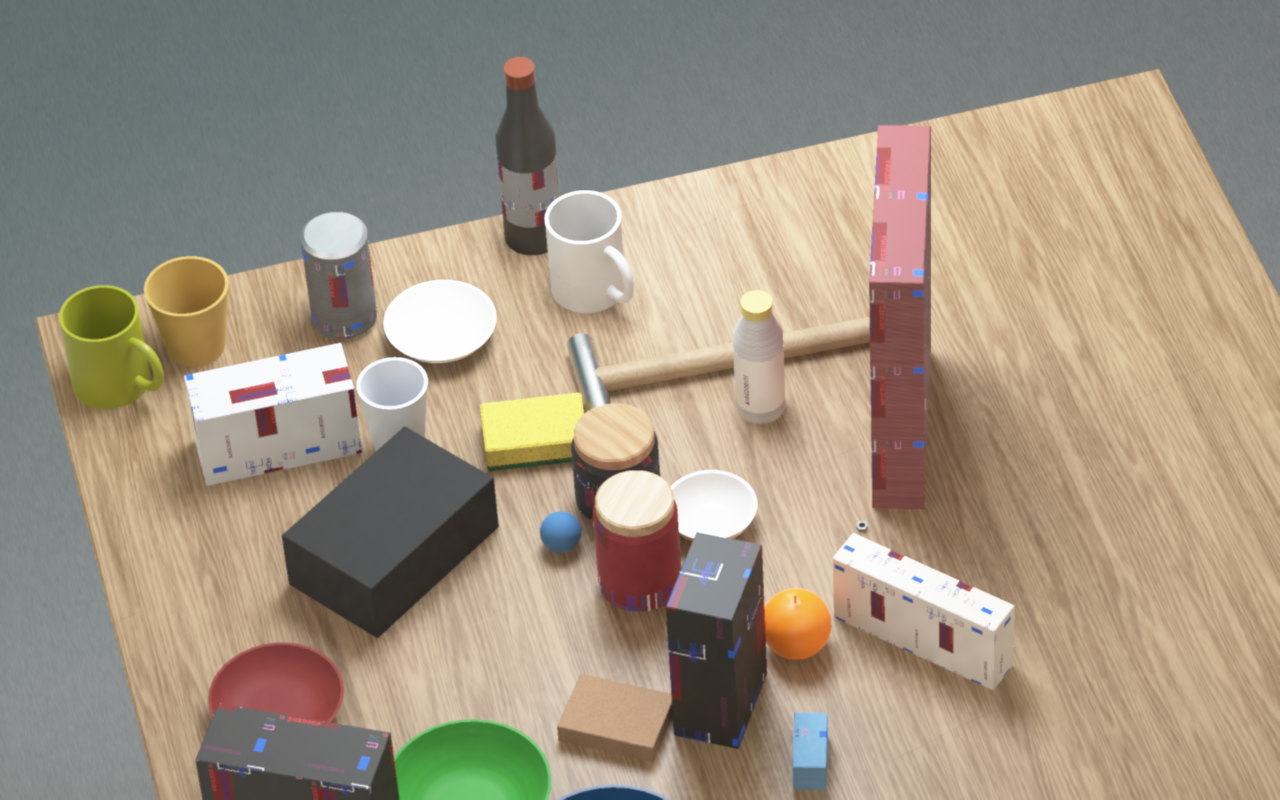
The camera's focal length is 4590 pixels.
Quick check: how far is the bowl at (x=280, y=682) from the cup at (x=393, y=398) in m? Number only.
0.34
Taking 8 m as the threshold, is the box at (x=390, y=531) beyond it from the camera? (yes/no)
no
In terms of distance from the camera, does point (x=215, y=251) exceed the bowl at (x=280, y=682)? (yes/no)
yes
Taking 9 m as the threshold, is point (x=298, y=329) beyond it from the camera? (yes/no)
no
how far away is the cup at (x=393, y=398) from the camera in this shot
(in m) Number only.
4.47
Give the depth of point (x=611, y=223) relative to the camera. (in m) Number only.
4.60
